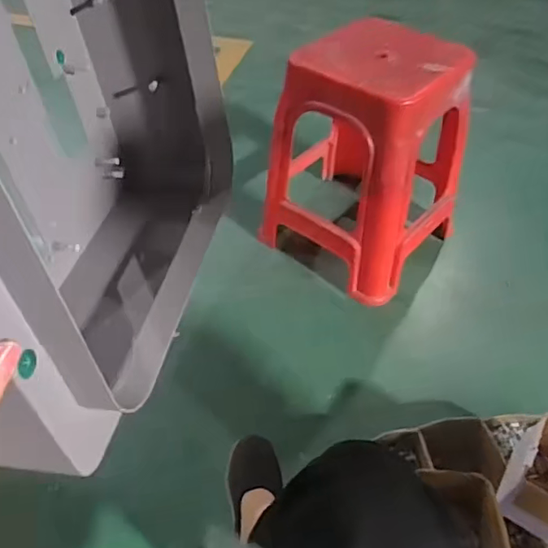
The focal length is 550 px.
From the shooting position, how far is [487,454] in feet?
3.04

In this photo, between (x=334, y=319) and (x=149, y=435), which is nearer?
(x=149, y=435)

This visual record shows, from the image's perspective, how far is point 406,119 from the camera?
1.02m

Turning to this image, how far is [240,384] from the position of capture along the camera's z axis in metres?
1.15

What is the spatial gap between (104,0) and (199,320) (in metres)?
1.05

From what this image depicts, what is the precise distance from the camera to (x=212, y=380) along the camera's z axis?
111.4 cm

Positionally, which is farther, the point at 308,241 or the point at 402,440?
the point at 308,241

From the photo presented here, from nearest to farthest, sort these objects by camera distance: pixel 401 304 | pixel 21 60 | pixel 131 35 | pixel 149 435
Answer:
pixel 21 60, pixel 131 35, pixel 149 435, pixel 401 304

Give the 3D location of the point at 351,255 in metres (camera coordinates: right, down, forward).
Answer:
(0.175, -0.041, 1.235)

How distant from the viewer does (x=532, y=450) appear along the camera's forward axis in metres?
0.79

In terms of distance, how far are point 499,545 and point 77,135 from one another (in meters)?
0.71

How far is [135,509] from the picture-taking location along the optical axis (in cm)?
92.3

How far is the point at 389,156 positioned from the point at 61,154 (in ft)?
2.40

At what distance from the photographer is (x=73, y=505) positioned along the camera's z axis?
0.91 metres

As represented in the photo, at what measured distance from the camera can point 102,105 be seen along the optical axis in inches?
21.14

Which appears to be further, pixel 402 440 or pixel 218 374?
pixel 218 374

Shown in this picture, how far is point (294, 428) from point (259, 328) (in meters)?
0.38

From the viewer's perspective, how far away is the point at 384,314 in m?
1.30

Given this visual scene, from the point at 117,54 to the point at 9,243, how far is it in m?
0.21

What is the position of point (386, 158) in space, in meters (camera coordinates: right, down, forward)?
(0.222, -0.227, 1.079)

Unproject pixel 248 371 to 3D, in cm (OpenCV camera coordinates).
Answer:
(-5.4, 20.5, 115.6)

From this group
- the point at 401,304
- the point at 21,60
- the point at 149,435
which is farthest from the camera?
the point at 401,304

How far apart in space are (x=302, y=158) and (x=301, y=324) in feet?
1.62
